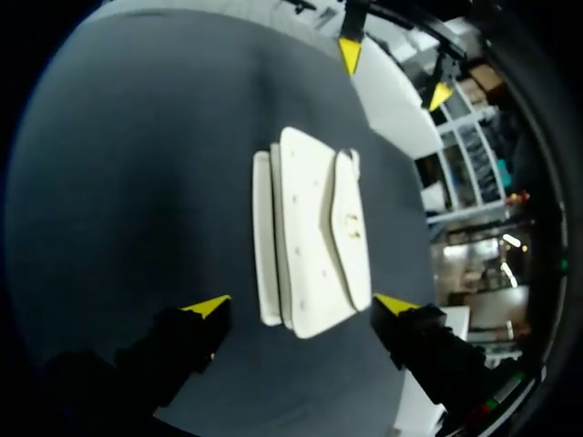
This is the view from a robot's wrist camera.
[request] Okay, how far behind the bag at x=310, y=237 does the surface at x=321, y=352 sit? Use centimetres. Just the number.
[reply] 4.8
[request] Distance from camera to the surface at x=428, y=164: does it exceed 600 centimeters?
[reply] no
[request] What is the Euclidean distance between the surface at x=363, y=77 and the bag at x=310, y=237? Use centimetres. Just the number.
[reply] 56.1
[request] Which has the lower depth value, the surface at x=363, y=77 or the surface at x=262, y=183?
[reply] surface at x=262, y=183
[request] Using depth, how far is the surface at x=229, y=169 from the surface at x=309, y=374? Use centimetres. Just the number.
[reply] 27.4
